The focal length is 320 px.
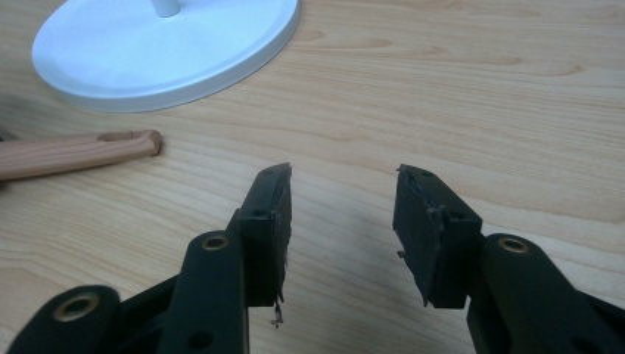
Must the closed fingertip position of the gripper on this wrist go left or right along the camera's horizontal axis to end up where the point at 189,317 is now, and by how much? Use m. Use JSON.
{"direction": "left", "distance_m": 0.029}

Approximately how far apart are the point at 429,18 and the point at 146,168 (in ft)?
0.73

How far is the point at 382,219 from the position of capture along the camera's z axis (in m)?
0.15

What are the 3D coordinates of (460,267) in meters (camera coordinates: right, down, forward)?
(0.035, 0.022, 0.075)

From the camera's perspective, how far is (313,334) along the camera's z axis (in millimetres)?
125

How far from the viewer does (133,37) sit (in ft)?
0.79

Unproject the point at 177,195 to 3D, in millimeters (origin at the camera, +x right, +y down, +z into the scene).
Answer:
(-71, 10, 168)

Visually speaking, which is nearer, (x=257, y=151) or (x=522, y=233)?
(x=522, y=233)

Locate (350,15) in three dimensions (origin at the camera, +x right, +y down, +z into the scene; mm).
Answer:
(30, -126, 250)

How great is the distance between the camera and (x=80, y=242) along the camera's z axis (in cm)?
15.7

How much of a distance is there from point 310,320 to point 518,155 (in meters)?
0.13

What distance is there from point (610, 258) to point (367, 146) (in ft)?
0.38

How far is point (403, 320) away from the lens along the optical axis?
0.12 m

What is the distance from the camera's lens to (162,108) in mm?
206

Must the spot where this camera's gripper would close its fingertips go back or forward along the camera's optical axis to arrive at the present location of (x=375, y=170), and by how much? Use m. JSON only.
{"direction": "forward", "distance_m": 0.054}

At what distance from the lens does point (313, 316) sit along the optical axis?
0.13 m

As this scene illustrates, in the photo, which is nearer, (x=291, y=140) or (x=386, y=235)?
(x=386, y=235)

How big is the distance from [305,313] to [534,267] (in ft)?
0.29

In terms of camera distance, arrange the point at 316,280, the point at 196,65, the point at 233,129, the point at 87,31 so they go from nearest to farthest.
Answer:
the point at 316,280, the point at 233,129, the point at 196,65, the point at 87,31

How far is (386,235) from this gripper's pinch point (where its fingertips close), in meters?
0.05

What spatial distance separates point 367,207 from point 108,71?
0.655 ft

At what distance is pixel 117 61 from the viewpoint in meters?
0.23

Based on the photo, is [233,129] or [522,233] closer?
[522,233]

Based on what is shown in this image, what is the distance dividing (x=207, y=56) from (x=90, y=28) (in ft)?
0.39

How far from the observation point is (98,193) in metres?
0.17

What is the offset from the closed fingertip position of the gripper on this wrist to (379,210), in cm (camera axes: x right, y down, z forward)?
(2.3, 0.9, 4.1)

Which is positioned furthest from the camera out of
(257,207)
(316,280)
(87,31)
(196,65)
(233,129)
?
(87,31)
